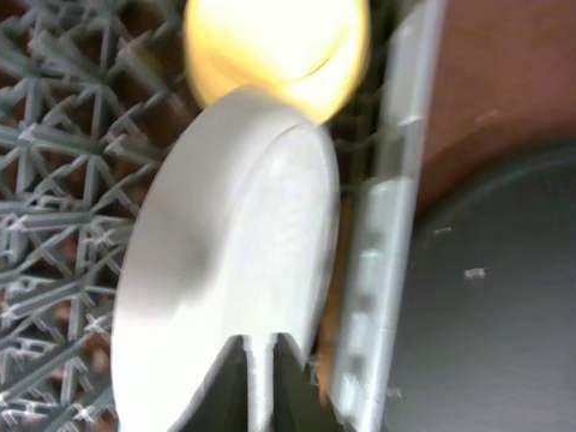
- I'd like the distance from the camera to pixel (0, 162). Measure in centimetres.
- 28.7 cm
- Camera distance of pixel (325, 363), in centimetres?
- 28.8 cm
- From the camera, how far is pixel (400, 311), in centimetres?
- 30.8 cm
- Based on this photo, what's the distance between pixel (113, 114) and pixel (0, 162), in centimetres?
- 9.5 cm
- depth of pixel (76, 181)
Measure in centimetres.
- 29.6 cm
